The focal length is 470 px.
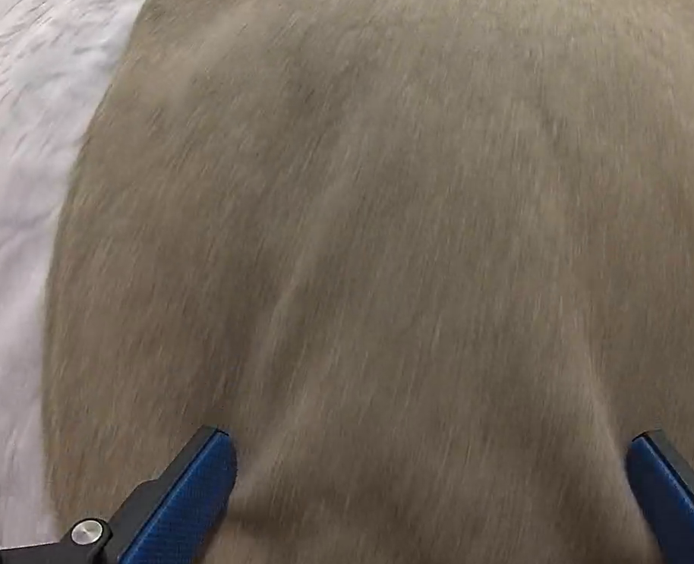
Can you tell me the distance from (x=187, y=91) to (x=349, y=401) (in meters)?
0.115

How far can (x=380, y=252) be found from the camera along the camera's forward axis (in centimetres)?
11.5

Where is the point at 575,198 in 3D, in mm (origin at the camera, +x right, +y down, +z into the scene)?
(60, -23, 114)

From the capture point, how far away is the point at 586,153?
118 millimetres

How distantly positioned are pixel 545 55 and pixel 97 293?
0.516 feet

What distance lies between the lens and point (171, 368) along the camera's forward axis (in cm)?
11.4

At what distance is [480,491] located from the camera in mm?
93

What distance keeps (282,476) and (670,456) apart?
0.087 meters

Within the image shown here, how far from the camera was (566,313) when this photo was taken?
10.3cm

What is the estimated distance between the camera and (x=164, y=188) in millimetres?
132

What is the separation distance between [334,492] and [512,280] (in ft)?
0.212

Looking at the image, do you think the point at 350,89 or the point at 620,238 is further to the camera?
the point at 350,89

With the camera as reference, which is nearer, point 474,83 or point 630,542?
point 630,542

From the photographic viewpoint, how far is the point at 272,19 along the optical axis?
15.1 cm

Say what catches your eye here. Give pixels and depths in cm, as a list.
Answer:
- brown sweater (462,235): 11.3 cm

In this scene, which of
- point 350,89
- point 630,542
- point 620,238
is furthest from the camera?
point 350,89

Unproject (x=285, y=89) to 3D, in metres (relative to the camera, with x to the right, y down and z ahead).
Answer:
(-0.021, -0.060, 0.139)

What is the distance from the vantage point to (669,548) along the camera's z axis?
7.0cm
